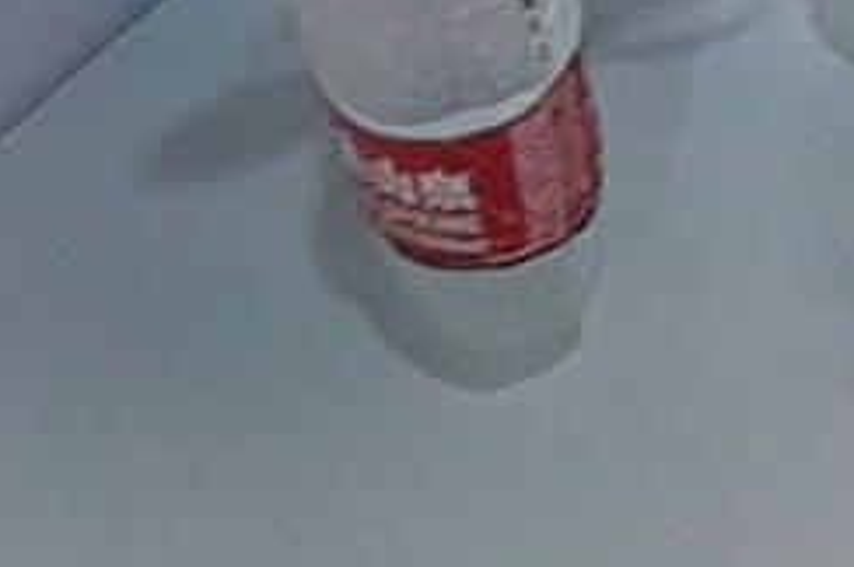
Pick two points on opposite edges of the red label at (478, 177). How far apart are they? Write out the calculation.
True span ≈ 5.3 cm
Opposite edges: (363, 204), (598, 150)
Span in pixels = sqrt((598 - 363)^2 + (204 - 150)^2) = 241 px
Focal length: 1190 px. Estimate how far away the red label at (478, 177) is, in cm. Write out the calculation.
Depth = focal length * true span / span in pixels = 1190 * 5.3 / 241 = 26.2 cm
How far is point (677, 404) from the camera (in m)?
0.314
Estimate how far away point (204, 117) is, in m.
0.527
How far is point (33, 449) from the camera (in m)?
0.415
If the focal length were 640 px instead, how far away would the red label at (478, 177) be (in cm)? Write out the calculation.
Depth = focal length * true span / span in pixels = 640 * 5.3 / 241 = 14.1 cm
